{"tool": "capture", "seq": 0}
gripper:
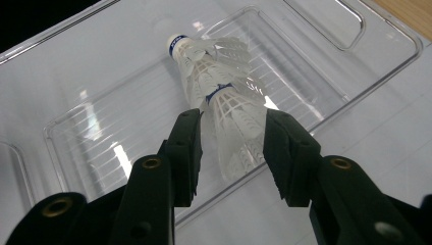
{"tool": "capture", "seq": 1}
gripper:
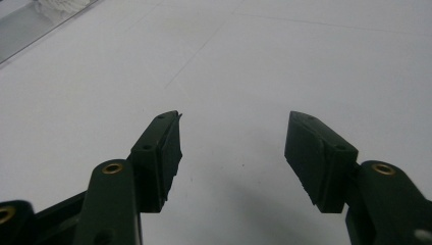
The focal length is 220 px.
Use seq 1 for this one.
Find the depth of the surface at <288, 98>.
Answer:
17.3 cm
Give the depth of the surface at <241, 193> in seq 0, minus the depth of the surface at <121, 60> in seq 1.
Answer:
-6.8 cm
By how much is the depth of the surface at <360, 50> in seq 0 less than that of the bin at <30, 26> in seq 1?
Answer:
13.4 cm
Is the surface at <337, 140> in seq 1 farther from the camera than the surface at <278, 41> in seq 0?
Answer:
no
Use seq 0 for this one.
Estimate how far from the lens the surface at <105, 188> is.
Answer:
19.0 cm
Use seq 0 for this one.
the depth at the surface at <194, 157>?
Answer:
8.4 cm
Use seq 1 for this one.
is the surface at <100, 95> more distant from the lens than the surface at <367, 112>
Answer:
yes
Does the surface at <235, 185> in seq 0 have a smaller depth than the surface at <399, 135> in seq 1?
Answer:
no
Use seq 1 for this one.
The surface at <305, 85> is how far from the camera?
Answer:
17.8 cm
